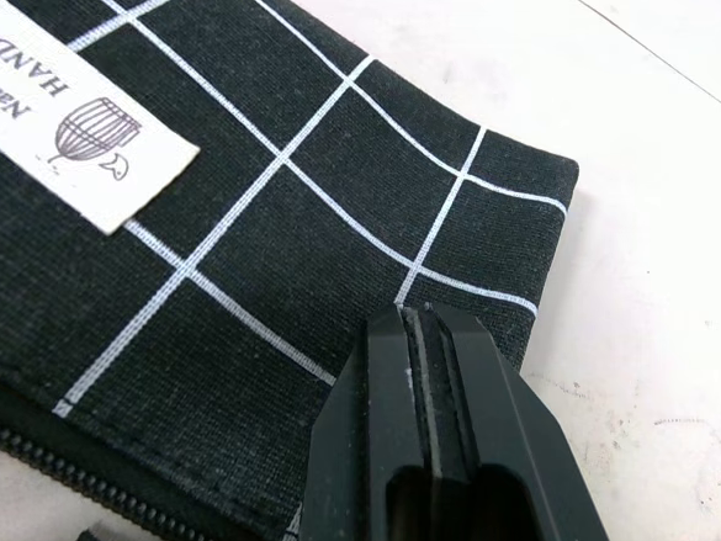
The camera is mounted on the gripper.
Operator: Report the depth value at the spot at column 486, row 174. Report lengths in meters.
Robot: 0.130 m
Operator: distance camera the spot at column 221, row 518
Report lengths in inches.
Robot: 2.9 in
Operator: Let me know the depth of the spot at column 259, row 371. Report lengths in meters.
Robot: 0.085 m
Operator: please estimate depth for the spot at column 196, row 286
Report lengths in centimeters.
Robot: 8.7 cm
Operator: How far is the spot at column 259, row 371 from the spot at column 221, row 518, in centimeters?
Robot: 2.3 cm
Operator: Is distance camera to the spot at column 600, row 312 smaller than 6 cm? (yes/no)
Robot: No
